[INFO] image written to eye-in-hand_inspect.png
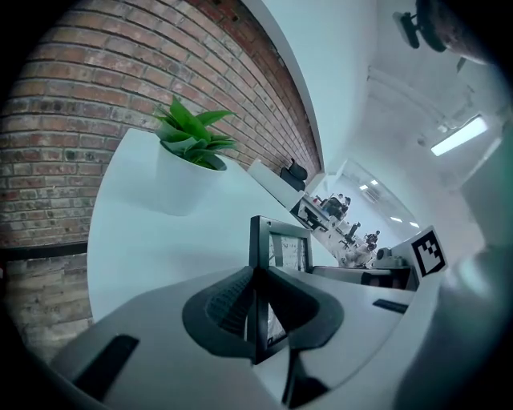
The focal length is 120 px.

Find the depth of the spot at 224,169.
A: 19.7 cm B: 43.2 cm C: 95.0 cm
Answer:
A
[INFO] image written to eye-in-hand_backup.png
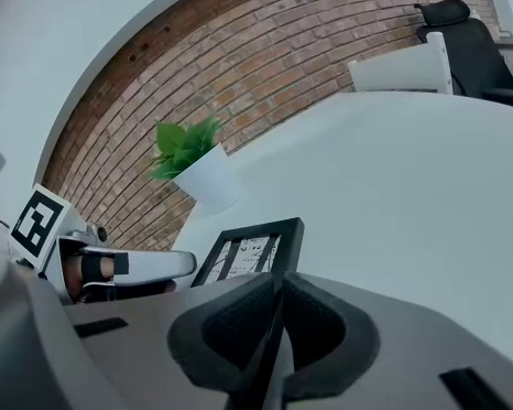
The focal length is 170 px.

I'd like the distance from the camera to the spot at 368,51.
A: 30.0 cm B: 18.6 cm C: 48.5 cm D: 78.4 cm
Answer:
C
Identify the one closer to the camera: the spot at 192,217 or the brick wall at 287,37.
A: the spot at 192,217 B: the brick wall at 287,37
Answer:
A
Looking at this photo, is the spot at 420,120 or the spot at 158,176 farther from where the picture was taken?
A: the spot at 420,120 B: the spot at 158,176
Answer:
B
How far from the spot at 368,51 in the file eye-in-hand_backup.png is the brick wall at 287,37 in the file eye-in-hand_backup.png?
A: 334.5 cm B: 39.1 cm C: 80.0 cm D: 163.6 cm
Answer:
B
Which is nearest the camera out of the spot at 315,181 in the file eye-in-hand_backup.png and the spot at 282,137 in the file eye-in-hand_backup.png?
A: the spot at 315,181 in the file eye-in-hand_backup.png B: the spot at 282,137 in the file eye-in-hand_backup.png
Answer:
A
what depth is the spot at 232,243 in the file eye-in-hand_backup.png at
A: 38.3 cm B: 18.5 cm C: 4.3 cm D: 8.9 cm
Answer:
B
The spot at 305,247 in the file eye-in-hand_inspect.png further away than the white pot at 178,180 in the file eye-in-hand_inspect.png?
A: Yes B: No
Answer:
A
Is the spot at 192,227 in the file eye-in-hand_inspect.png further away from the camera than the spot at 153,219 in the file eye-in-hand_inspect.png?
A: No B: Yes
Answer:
B
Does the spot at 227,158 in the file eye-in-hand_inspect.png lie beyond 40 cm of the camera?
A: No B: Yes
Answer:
B
